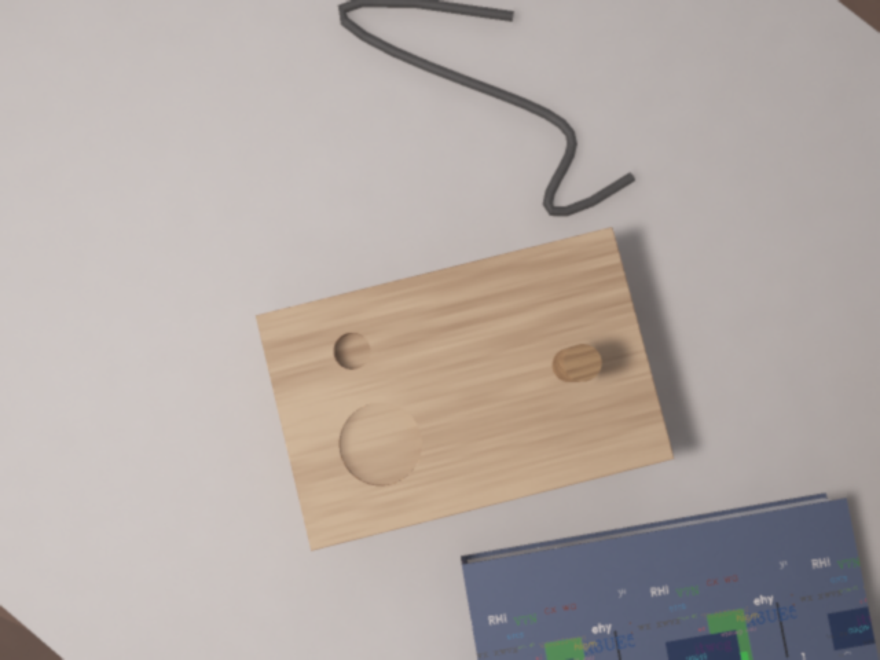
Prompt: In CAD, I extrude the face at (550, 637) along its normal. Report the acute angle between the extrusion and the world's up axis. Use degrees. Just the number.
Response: 0

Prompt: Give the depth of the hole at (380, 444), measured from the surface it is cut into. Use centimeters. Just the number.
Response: 0.3

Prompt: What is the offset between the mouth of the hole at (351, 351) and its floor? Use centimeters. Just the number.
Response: 0.8

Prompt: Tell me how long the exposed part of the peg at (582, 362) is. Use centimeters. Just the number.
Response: 3.2

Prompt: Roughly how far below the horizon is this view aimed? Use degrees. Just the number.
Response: 86

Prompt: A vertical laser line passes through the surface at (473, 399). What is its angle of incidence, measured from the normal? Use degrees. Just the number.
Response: 0

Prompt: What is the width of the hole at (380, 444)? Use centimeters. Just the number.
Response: 3.2

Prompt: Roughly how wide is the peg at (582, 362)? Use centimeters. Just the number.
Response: 1.3

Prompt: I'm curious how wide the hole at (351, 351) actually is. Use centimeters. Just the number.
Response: 1.5

